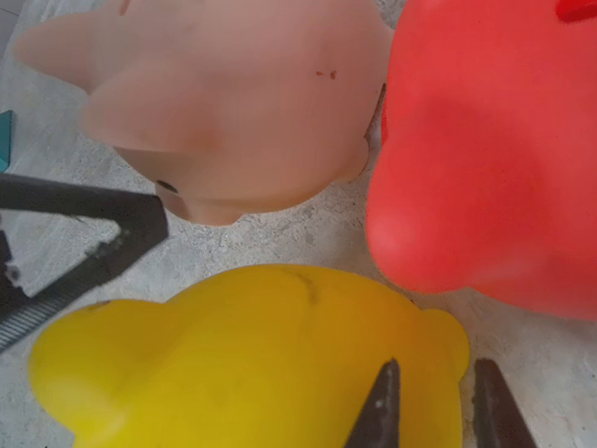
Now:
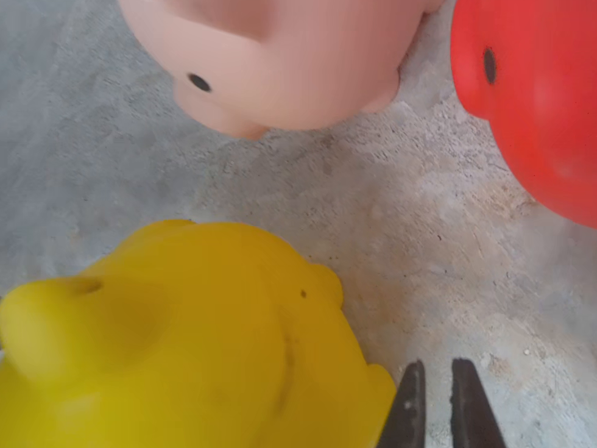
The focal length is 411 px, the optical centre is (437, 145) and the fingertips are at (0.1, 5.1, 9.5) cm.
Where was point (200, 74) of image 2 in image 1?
[165, 180]
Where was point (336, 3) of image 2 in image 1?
[278, 104]
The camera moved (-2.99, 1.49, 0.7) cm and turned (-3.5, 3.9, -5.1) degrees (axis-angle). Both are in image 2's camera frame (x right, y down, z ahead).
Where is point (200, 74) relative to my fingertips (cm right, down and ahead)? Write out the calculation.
Match in image 1: (165, 180)
Lens distortion: small
Without the rotation = (165, 180) rotated by (3.5, -3.9, 5.1) degrees = (122, 129)
Parallax in x = 122 − 200 = -78 px
Pixels from centre = 122 − 437 = -315 px
Depth = (focal length × move right − pixels from centre × move ahead) / parallax = (411 × (-2.99) − (-315) × 0.7) / (-78) = (-1228.89 − (-220.5)) / (-78) = -1008.39 / (-78) = 12.9 cm
Right of the camera = (x − centre x) × depth / focal length = (200 − 437) × 12.9 / 411 = -7.4 cm
Down from the camera = (y − centre y) × depth / focal length = (74 − 145) × 12.9 / 411 = -2.2 cm
Offset = (right, down, depth) − fingertips = (-7.4, -2.2, 12.9) − (0.1, 5.1, 9.5) = (-7.5, -7.3, 3.4) cm
Between the fingers? no
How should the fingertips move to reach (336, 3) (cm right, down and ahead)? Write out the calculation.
Match in image 1: (278, 104)
Lens distortion: small
Without the rotation = (278, 104) rotated by (3.5, -3.9, 5.1) degrees = (249, 61)
Parallax in x = 249 − 336 = -87 px
Pixels from centre = 249 − 437 = -188 px
Depth = (focal length × move right − pixels from centre × move ahead) / parallax = (411 × (-2.99) − (-188) × 0.7) / (-87) = (-1228.89 − (-131.6)) / (-87) = -1097.29 / (-87) = 12.6 cm
Right of the camera ≈ -3.1 cm
Down from the camera ≈ -4.0 cm
Offset = (right, down, depth) − fingertips = (-3.1, -4.0, 12.6) − (0.1, 5.1, 9.5) = (-3.2, -9.1, 3.1) cm
Between the fingers? no
